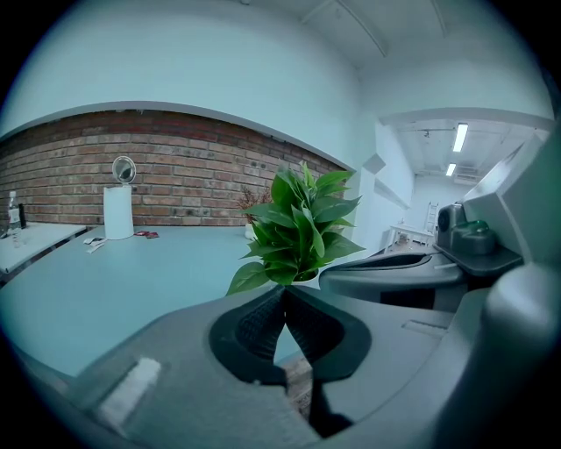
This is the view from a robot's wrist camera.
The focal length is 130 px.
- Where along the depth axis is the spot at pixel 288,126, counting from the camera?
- Roughly 0.78 m.
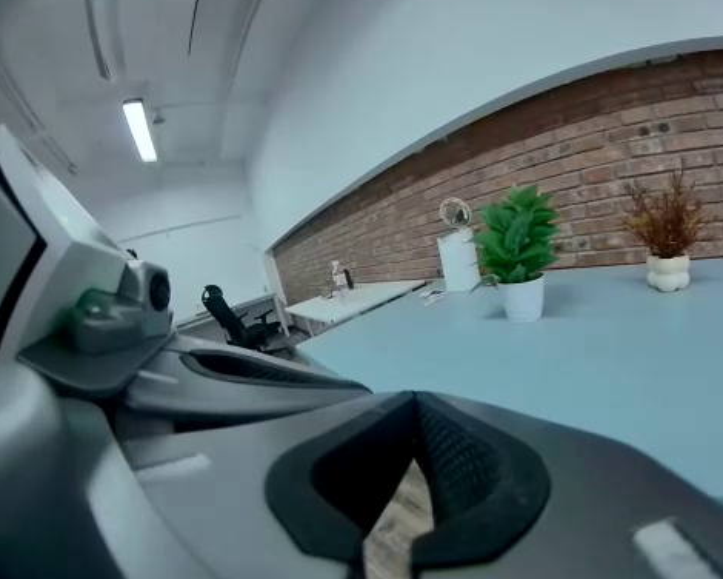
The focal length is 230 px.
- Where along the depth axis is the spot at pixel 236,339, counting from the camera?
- Roughly 2.35 m.
